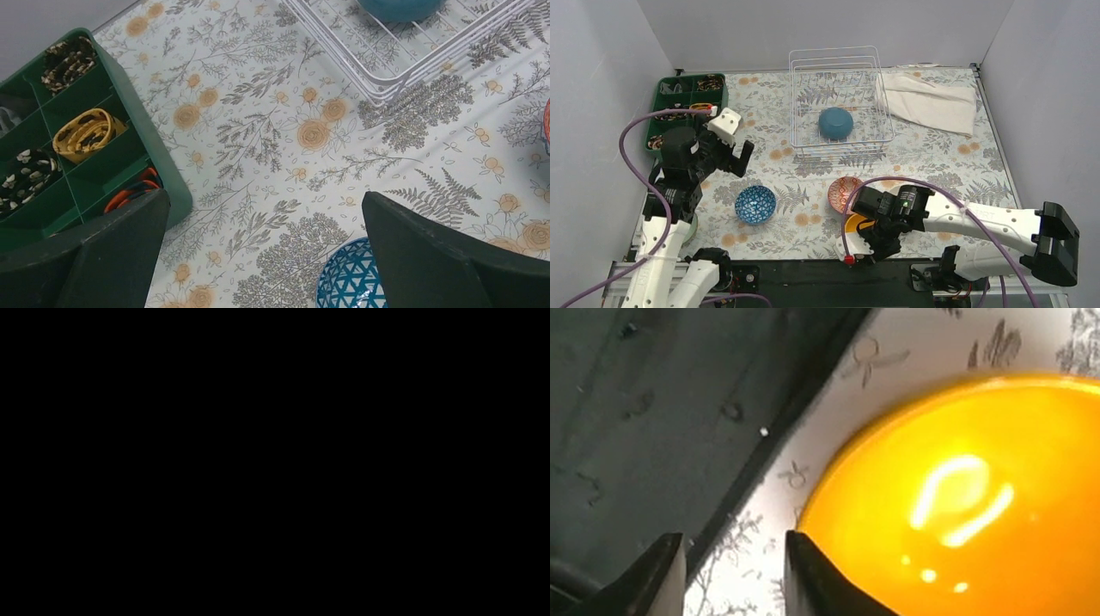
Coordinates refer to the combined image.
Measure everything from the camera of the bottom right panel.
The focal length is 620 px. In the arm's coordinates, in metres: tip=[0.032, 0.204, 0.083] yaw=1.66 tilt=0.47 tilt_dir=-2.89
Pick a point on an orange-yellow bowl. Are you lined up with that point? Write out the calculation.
Orange-yellow bowl: at (1020, 521)
Where the gripper would land: (753, 435)
Error right in the image ≈ 0.087 m
Error up in the image ≈ -0.016 m
Image right, in the arm's axes = (cos(yaw), sin(yaw)) = (cos(1.66), sin(1.66)) = (-0.089, 0.996)
Image up, in the arm's axes = (-sin(yaw), cos(yaw)) = (-0.996, -0.089)
Move = error right × image right + error up × image up = 0.087 × (-0.089, 0.996) + (-0.016) × (-0.996, -0.089) = (0.008, 0.088) m
New position = tip + move = (0.032, 0.204) + (0.008, 0.088) = (0.040, 0.292) m
Length of the move = √(0.008² + 0.088²) = 0.088 m
Lined up (within 0.02 m)? 0.088 ≥ 0.02, so no
